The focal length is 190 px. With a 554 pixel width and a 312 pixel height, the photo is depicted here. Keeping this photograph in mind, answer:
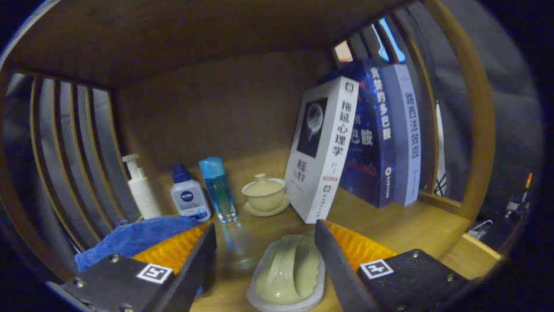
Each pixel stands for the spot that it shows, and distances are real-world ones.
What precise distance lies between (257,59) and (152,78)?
0.25 metres

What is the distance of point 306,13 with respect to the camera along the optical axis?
0.737 ft

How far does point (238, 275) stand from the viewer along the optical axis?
193mm

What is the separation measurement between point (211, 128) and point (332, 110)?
250mm

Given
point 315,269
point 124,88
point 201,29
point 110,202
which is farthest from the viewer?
point 124,88

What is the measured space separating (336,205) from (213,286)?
26.0 centimetres

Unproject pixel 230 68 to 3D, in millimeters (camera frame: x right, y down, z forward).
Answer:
(-99, -221, 375)

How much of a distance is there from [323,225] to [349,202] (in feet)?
0.76

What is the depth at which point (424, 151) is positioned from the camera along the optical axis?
236 millimetres

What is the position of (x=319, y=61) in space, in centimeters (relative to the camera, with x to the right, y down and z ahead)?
(10.7, -26.5, 41.5)

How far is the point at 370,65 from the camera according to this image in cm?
23.1

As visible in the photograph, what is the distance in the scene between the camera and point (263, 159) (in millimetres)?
419

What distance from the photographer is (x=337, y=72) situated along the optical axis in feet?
0.95

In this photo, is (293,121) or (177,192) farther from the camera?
(293,121)

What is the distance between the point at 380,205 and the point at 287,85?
34.1cm

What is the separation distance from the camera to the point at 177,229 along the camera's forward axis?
0.716 ft

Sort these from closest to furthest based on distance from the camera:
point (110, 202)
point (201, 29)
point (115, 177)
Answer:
point (201, 29) → point (110, 202) → point (115, 177)

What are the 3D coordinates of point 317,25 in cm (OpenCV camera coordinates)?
(8.1, -27.6, 27.4)

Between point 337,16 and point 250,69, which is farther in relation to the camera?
point 250,69

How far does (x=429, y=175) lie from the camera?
23.6cm

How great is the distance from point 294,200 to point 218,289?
0.22 meters

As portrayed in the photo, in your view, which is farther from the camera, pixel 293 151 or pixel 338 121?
pixel 293 151

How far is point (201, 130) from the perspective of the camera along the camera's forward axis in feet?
1.25
